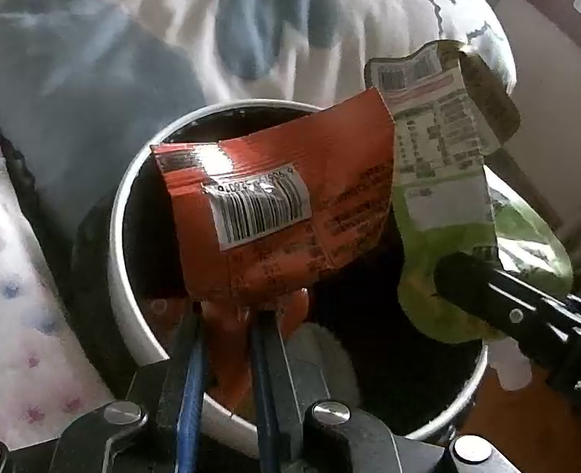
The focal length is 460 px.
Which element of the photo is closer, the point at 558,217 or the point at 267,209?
the point at 267,209

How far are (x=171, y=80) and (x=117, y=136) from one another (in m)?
0.051

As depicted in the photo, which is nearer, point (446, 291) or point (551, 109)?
point (446, 291)

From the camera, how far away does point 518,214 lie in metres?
0.163

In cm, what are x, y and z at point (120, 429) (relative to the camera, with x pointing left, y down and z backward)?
(2.7, 3.3, -6.8)

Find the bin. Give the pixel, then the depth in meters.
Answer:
[126,271], 0.175 meters

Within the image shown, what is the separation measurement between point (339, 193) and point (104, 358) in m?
0.122

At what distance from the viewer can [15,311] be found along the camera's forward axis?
159 mm

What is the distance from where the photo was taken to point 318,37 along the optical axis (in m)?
0.337

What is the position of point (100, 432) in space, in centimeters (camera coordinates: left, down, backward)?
(3.0, 3.3, -6.7)

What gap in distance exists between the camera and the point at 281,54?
321 mm

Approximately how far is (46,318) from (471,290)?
161mm

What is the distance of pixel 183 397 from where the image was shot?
0.268 ft

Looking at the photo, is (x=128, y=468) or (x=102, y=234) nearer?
(x=128, y=468)

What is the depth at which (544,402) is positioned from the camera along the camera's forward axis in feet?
3.641

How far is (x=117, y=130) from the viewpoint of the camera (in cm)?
25.7

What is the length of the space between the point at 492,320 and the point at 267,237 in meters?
0.089

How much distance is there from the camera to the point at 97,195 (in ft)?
0.829
